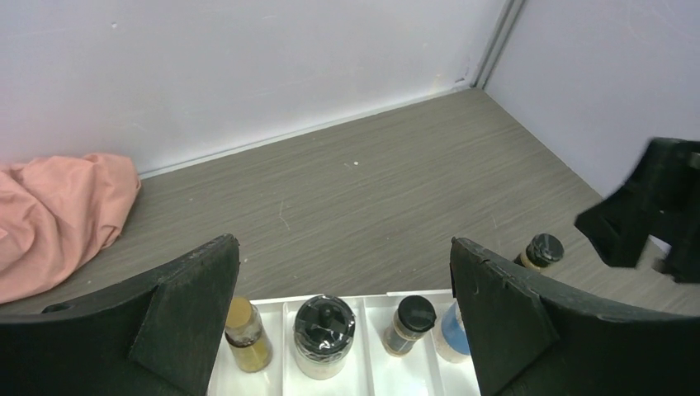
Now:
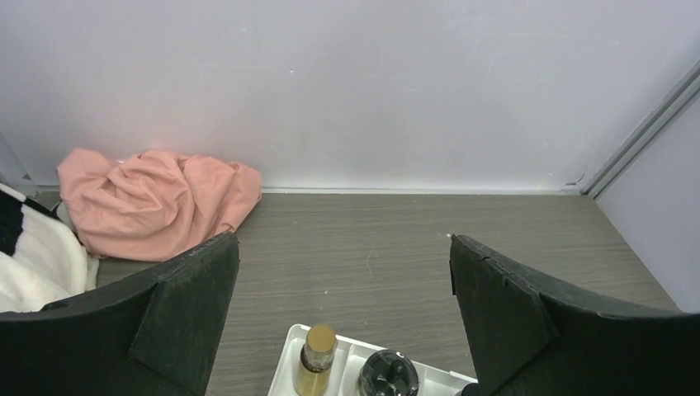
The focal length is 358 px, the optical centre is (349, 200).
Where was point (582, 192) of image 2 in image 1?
[471, 85]
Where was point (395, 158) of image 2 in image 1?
[279, 99]
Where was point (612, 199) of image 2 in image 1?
[497, 85]
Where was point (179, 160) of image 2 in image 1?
[13, 171]
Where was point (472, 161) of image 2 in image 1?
[360, 81]
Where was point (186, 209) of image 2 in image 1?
[45, 225]
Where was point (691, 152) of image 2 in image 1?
[550, 20]
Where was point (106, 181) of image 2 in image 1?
out of view
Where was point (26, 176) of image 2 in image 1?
out of view
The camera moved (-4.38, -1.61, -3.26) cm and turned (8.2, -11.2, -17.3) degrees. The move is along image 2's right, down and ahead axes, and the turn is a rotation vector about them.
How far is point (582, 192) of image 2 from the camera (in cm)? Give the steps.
In image 1: (471, 85)
Lens distortion: small
Corrected for the turn = (471, 85) rotated by (-8.2, 11.2, 17.3) degrees = (574, 185)
Disparity in x = 574 − 582 = -8 px, too small to triangulate
Estimated depth ≈ 83.3 cm
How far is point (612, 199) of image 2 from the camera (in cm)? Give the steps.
In image 1: (497, 85)
Lens distortion: small
Corrected for the turn = (497, 85) rotated by (-8.2, 11.2, 17.3) degrees = (604, 193)
Disparity in x = 604 − 612 = -8 px, too small to triangulate
Estimated depth ≈ 79.8 cm
